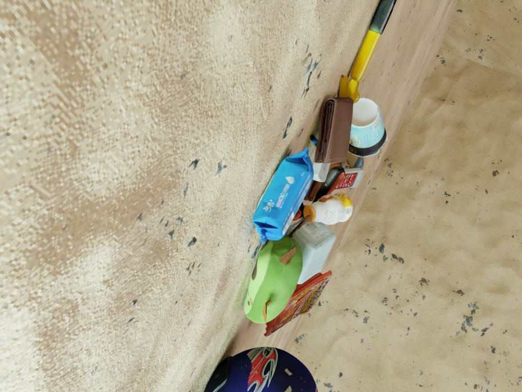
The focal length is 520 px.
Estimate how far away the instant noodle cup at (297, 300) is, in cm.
125.9
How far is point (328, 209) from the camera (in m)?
1.04
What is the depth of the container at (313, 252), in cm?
109.9
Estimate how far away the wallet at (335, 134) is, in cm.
95.6
